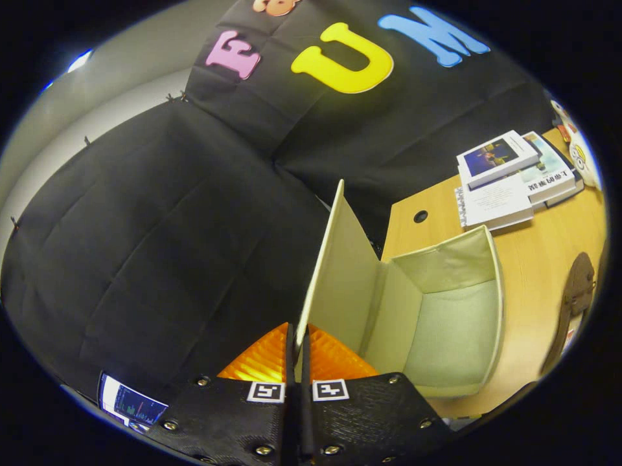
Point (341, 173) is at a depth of 35 inches.
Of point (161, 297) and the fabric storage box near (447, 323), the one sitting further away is point (161, 297).
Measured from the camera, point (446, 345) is 12 inches away.
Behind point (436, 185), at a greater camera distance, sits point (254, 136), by 9 inches.
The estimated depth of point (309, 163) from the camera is 36 inches.
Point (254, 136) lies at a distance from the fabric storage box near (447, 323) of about 42 inches.
